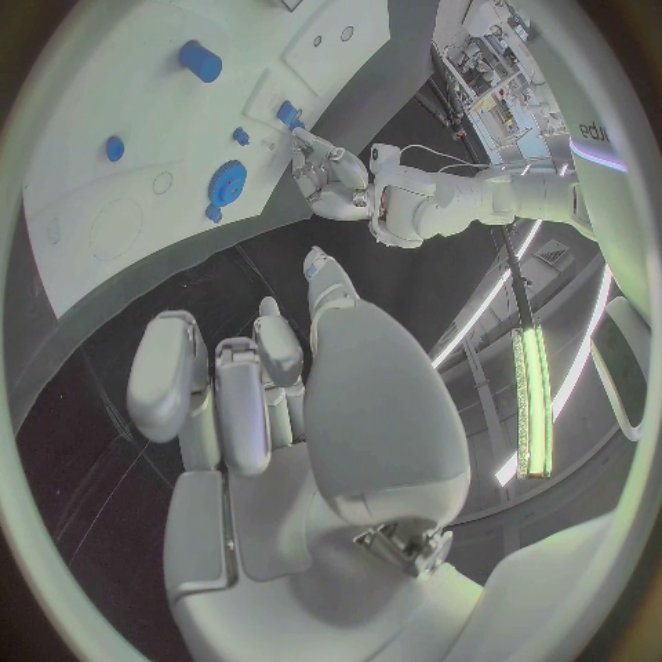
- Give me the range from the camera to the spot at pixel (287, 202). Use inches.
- 18.1 in
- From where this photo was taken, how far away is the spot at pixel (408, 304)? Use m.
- 1.072 m
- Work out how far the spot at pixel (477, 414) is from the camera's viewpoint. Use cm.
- 203.5 cm
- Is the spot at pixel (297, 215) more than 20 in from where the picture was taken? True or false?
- True
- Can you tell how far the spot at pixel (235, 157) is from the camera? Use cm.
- 19.2 cm
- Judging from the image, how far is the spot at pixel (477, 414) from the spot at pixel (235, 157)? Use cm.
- 319.0 cm
